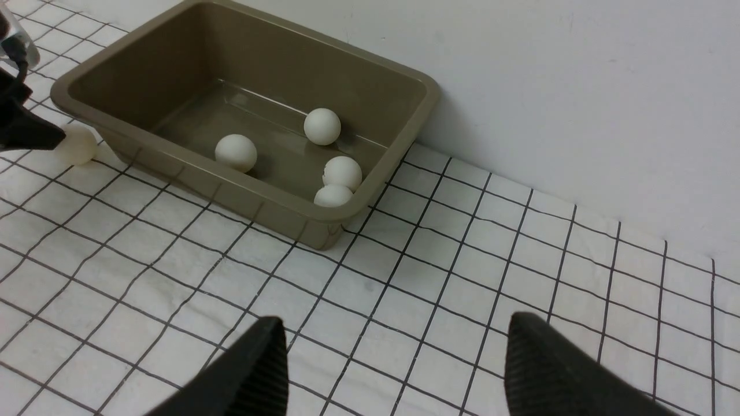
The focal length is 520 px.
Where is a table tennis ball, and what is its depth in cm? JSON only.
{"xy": [235, 148], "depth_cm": 52.3}
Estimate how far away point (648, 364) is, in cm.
45.1
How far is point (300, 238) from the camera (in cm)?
48.3
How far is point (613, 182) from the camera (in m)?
0.53
